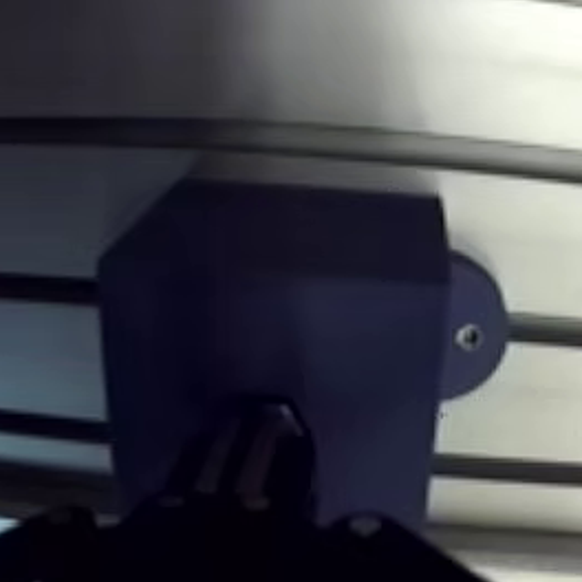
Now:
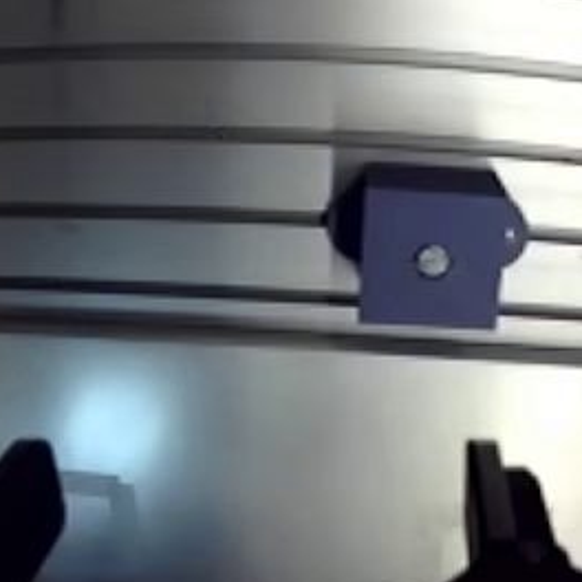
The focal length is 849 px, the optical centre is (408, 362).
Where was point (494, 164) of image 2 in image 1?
[442, 186]
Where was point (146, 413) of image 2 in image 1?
out of view
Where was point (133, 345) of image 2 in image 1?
out of view
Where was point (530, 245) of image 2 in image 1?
[511, 353]
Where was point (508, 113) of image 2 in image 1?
[470, 79]
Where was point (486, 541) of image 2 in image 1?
moved
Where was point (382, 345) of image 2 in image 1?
hidden
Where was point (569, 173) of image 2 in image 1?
out of view
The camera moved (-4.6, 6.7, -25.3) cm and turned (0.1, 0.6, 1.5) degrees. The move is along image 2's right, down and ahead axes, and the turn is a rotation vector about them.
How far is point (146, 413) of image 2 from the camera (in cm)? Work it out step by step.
In image 1: out of view, so can't triangulate
Depth by eye ~ 54.2 cm
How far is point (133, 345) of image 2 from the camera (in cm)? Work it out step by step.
In image 1: out of view, so can't triangulate
Depth by eye ~ 52.1 cm
